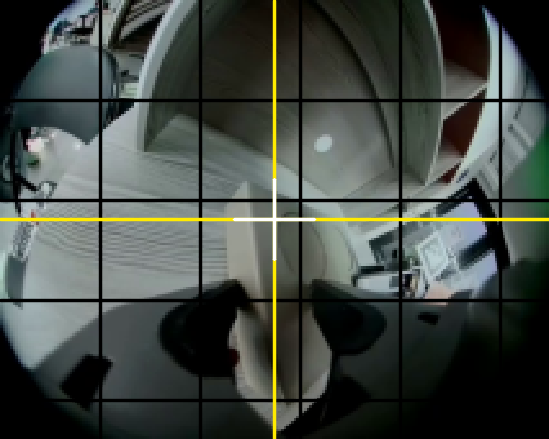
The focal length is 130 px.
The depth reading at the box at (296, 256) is 0.101 m.
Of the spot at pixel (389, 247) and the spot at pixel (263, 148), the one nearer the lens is the spot at pixel (263, 148).
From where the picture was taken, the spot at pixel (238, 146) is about 0.236 m away.
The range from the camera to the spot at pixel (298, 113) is 0.220 m.
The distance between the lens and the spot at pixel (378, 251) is 1.883 m.
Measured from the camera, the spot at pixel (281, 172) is 0.306 m away.
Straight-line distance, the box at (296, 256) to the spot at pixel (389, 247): 2.568 m.
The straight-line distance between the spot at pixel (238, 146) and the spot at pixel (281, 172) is 0.120 m.
